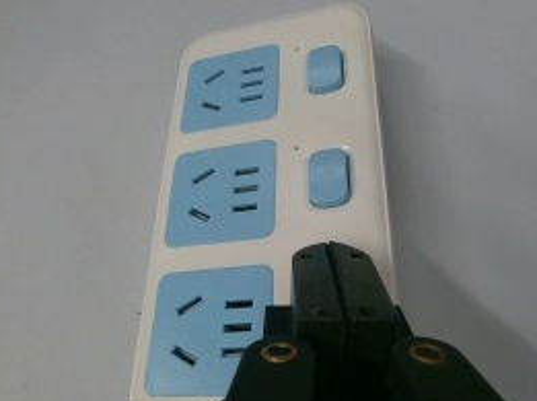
Any idea how wide the small blue switch at pixel column 328, row 161 is? [cm] Answer in JSON.
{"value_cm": 1.1}
Tell me the distance between the camera and the power strip at pixel column 274, row 175. [cm] Answer in JSON.
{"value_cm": 13.3}
Estimate the camera's range to the small blue switch at pixel column 328, row 161. [cm] Answer in JSON.
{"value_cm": 12.9}
How far is it from the small blue switch at pixel column 328, row 161 over to the power strip at pixel column 274, row 175? [cm] Answer in JSON.
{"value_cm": 1.6}
